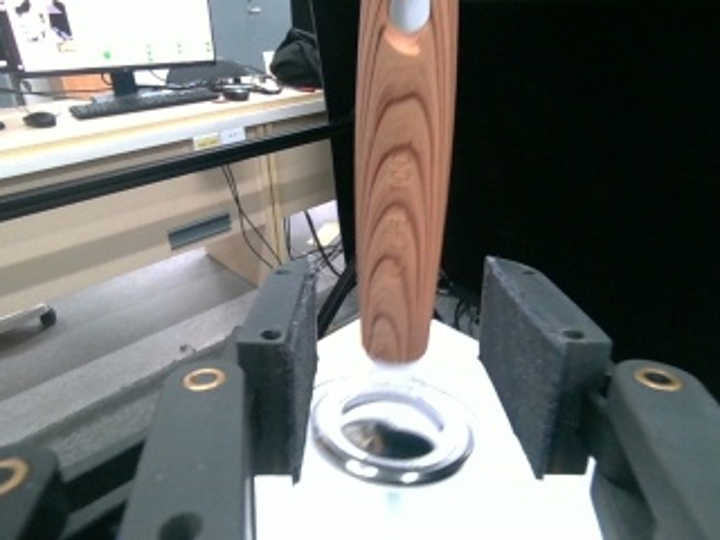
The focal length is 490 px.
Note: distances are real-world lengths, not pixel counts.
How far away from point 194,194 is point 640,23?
48.79 inches

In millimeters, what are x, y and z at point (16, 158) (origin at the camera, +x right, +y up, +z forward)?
(-823, 267, 1144)

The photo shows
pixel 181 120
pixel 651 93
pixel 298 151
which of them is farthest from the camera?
pixel 298 151

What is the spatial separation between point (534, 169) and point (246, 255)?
48.63 inches

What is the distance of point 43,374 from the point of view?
1585 mm

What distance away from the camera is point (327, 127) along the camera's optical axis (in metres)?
1.38

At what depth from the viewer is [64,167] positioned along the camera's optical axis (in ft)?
4.00

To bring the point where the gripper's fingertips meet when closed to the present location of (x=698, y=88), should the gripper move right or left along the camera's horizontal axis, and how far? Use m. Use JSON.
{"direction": "right", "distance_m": 0.600}

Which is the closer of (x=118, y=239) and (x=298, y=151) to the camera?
(x=118, y=239)

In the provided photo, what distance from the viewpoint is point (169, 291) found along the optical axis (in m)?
2.02

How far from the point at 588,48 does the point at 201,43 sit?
1312 mm

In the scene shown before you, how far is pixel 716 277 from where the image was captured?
965mm

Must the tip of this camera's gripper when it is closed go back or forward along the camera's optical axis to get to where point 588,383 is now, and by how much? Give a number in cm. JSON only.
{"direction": "back", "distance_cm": 3.8}

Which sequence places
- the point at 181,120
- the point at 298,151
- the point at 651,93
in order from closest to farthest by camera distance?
the point at 651,93 → the point at 181,120 → the point at 298,151

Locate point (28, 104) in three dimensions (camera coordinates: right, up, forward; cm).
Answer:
(-110.2, 55.0, 158.5)

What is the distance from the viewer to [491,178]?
48.59 inches

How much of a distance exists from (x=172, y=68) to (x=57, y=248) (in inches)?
30.04

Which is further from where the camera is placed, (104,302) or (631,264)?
(104,302)

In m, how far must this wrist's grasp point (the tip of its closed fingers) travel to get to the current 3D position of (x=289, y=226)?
1.75

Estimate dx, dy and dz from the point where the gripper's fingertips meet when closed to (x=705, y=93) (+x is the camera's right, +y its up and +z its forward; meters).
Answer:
(0.609, 0.323, 0.765)

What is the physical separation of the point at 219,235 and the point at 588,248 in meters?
1.14

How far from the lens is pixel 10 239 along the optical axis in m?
1.24

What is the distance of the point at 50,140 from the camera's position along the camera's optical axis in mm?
1211

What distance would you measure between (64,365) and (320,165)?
1.14 meters

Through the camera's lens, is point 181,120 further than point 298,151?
No

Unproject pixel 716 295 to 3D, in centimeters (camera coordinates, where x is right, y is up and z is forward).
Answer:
(70.6, -5.1, 97.5)

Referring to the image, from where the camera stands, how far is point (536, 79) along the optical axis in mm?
1071
